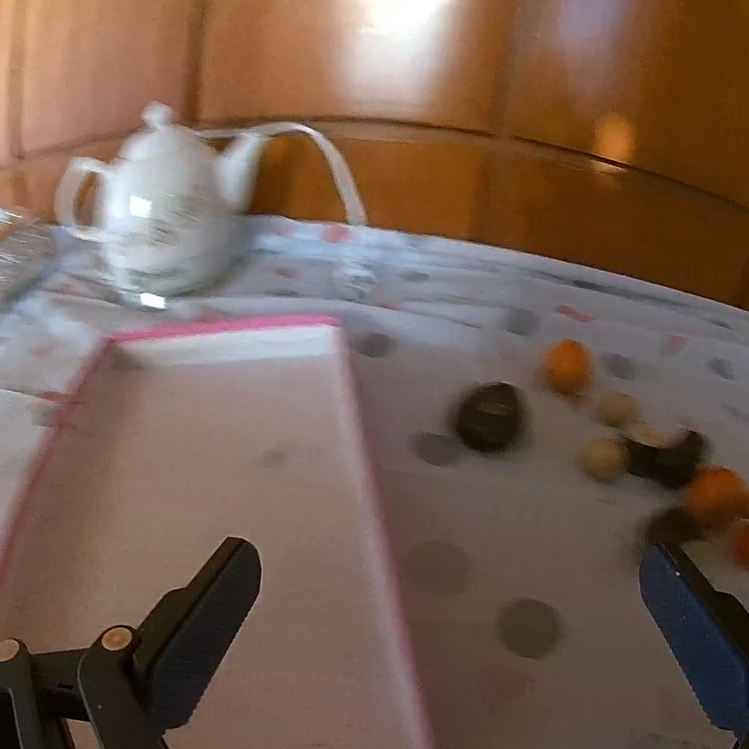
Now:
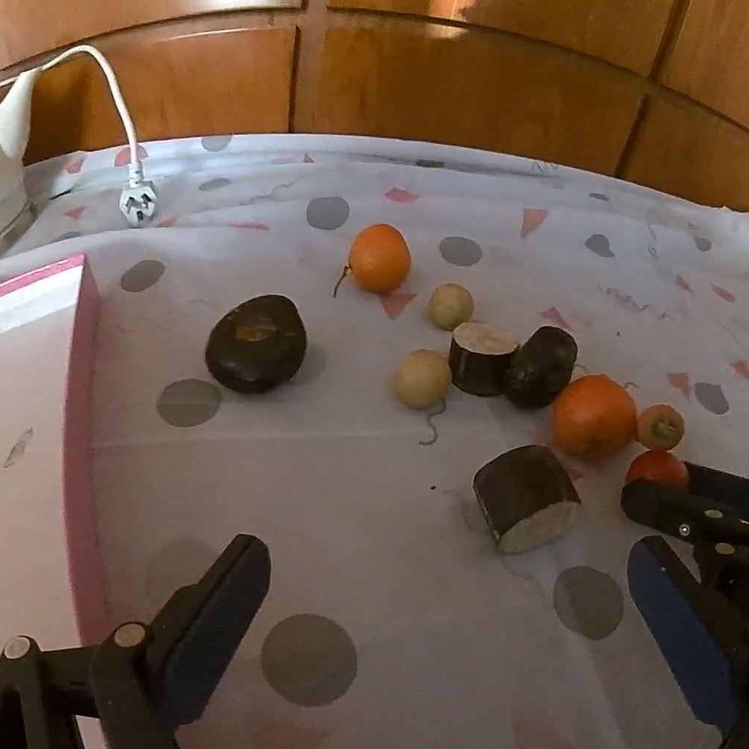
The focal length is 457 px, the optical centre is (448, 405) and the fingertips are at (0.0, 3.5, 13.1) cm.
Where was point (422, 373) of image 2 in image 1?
[604, 454]
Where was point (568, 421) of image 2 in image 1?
[703, 496]
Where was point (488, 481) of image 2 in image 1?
[653, 526]
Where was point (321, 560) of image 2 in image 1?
[535, 568]
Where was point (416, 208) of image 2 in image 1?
[590, 328]
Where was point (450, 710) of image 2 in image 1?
[616, 673]
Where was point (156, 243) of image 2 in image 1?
[383, 320]
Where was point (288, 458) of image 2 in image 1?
[511, 498]
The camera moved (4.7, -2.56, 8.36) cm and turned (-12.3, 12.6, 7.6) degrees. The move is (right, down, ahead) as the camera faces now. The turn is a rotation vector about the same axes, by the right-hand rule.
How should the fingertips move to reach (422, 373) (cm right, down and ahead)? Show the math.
Same point in image 1: (604, 454)
Lens distortion: too large to triangulate
Depth by eye ~ 20.2 cm
Right of the camera = (x - centre x) * depth / focal length = (422 - 448) * 20.2 / 457 = -1.1 cm
Down from the camera = (y - centre y) * depth / focal length = (373 - 405) * 20.2 / 457 = -1.4 cm
Offset = (right, down, depth) - fingertips = (-1.1, -1.4, 20.2) - (0.0, 3.5, 13.1) = (-1.1, -4.9, 7.1) cm
Is that point where the fingertips would close? no
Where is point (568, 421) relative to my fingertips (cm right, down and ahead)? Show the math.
Same point in image 1: (703, 496)
Lens distortion: too large to triangulate
Depth by eye ~ 19.9 cm
Right of the camera = (x - centre x) * depth / focal length = (568 - 448) * 19.9 / 457 = 5.2 cm
Down from the camera = (y - centre y) * depth / focal length = (421 - 405) * 19.9 / 457 = 0.7 cm
Offset = (right, down, depth) - fingertips = (5.2, 0.7, 19.9) - (0.0, 3.5, 13.1) = (5.2, -2.8, 6.8) cm
Is that point where the fingertips would close? no
